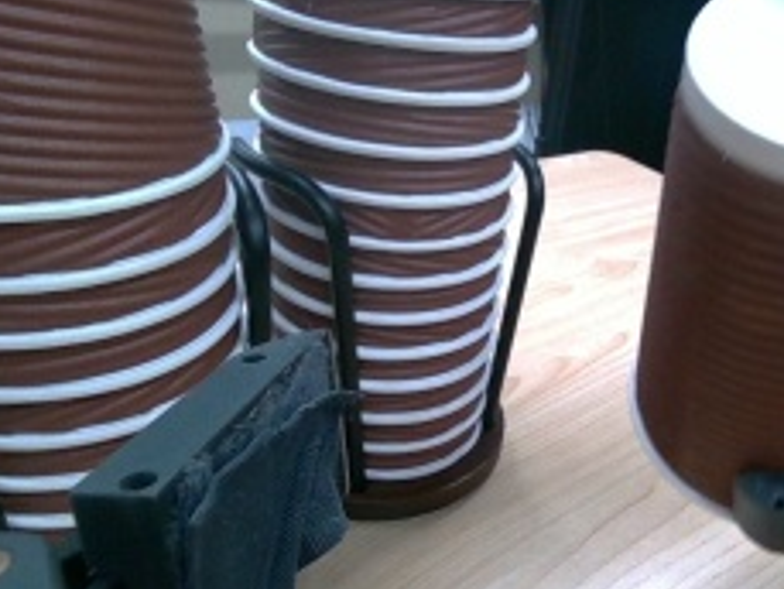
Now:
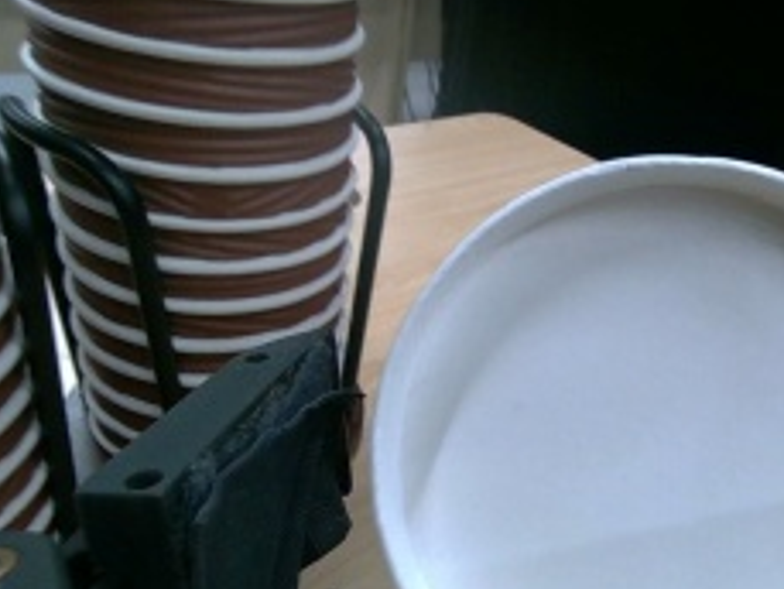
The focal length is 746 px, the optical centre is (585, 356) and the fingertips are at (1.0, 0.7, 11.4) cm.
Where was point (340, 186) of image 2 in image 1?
[501, 213]
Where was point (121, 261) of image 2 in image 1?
[323, 279]
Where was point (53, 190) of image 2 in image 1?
[270, 217]
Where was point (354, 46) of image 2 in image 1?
[522, 88]
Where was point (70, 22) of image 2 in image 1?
[298, 73]
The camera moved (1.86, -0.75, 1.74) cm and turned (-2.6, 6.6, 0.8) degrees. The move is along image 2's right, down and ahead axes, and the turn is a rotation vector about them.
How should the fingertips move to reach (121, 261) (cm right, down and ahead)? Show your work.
Match in image 1: (323, 279)
Lens distortion: small
Without the rotation = (323, 279) rotated by (2.6, -6.6, -0.8) degrees = (219, 244)
Parallax in x = 219 − 121 = 98 px
Pixels from centre = 219 − 585 = -366 px
Depth = (focal length × move right − pixels from centre × move ahead) ÷ parallax = (746 × 1.86 − (-366) × 1.74) ÷ 98 = (1387.56 − (-636.84)) ÷ 98 = 2024.4 ÷ 98 = 20.7 cm
Right of the camera = (x − centre x) × depth ÷ focal length = (121 − 585) × 20.7 ÷ 746 = -12.9 cm
Down from the camera = (y − centre y) × depth ÷ focal length = (261 − 356) × 20.7 ÷ 746 = -2.6 cm
Offset = (right, down, depth) − fingertips = (-12.9, -2.6, 20.7) − (1.0, 0.7, 11.4) = (-13.9, -3.3, 9.3) cm
Between the fingers? no
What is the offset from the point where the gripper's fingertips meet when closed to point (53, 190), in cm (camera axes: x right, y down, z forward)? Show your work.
Match in image 1: (270, 217)
Lens distortion: small
Without the rotation = (270, 217) rotated by (2.6, -6.6, -0.8) degrees = (157, 178)
Parallax in x = 157 − 53 = 104 px
Pixels from centre = 157 − 585 = -428 px
Depth = (focal length × move right − pixels from centre × move ahead) ÷ parallax = (746 × 1.86 − (-428) × 1.74) ÷ 104 = (1387.56 − (-744.72)) ÷ 104 = 2132.28 ÷ 104 = 20.5 cm
Right of the camera ≈ -14.8 cm
Down from the camera ≈ -4.7 cm
Offset = (right, down, depth) − fingertips = (-14.8, -4.7, 20.5) − (1.0, 0.7, 11.4) = (-15.8, -5.4, 9.1) cm
Between the fingers? no
